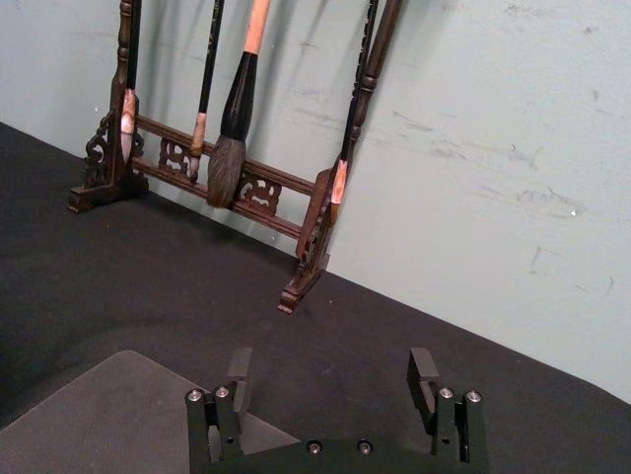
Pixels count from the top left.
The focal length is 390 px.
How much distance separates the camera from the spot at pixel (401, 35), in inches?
13.2 inches
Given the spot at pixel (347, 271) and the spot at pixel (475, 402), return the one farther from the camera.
The spot at pixel (347, 271)
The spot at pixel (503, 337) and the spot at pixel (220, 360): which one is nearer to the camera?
The spot at pixel (220, 360)
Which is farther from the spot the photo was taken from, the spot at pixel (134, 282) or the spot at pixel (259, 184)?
The spot at pixel (259, 184)
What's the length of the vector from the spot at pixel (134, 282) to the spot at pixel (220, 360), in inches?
4.4 inches
